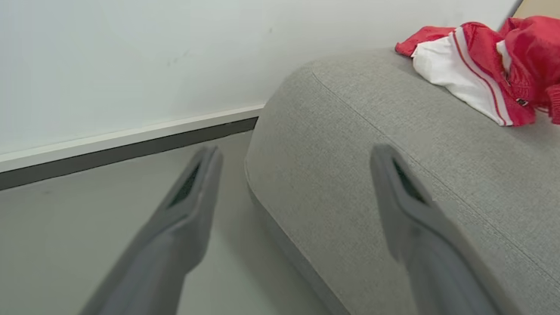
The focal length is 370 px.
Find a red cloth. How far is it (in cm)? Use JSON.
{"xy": [554, 81], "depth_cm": 42.0}
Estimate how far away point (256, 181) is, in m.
0.579
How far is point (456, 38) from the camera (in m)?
0.490
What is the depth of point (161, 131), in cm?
70.6
